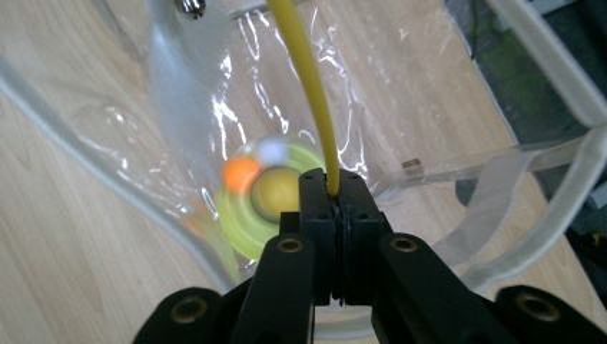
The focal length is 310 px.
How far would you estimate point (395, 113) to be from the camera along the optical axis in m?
0.352

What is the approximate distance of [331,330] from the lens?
0.110m

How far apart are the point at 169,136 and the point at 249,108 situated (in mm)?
83

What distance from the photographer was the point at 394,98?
1.160ft

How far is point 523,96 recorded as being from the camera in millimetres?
1204

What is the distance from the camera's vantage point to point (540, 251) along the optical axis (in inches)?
5.04

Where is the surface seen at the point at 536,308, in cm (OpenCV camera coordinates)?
(4.2, 2.5, 5.6)

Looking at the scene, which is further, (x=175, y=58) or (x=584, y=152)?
(x=175, y=58)

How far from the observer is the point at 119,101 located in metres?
0.295

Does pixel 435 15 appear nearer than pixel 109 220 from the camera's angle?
No

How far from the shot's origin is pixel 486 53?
1.194 m

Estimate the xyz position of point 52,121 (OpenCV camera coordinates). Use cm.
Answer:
(-22.6, -4.6, 27.8)

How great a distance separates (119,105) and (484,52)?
51.79 inches

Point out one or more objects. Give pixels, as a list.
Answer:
- thin yellow cord (308,86)

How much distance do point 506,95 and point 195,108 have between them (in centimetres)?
127.4

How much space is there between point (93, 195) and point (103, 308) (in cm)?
10.2

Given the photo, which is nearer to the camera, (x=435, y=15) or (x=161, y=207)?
(x=161, y=207)

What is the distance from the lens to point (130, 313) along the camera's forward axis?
28.0 cm
